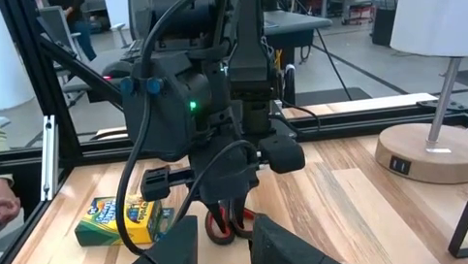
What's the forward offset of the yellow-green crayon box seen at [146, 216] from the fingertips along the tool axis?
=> Around 26.3cm forward.
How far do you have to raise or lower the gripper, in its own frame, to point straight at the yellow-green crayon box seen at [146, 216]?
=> It's 13.7cm down in the gripper's frame.
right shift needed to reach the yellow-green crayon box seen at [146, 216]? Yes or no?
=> No.
